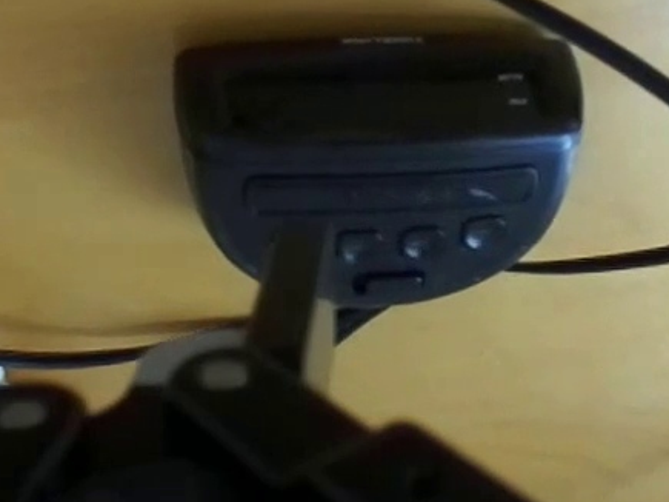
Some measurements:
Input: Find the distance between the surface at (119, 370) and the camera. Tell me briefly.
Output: 13.4 inches from the camera.
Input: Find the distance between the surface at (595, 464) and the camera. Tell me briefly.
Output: 15.2 inches from the camera.
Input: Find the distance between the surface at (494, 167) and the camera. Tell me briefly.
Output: 10.5 inches from the camera.
